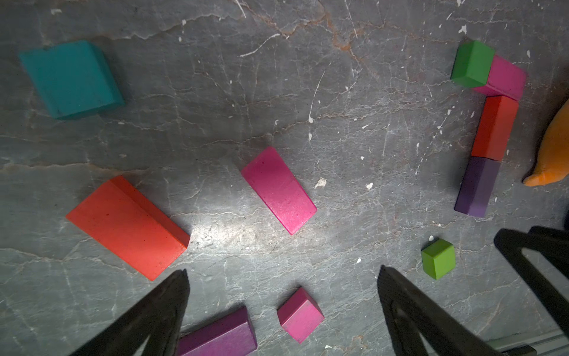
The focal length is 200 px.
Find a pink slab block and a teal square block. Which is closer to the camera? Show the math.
Pink slab block: pixel (279, 189), depth ≈ 14.5 cm
Teal square block: pixel (72, 78), depth ≈ 10.2 cm
Depths: 10.2 < 14.5
Closer: teal square block
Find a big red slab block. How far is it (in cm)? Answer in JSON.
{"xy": [126, 226], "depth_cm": 12.0}
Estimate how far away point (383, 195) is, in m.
0.194
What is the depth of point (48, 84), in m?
0.099
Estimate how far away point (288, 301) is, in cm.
17.7
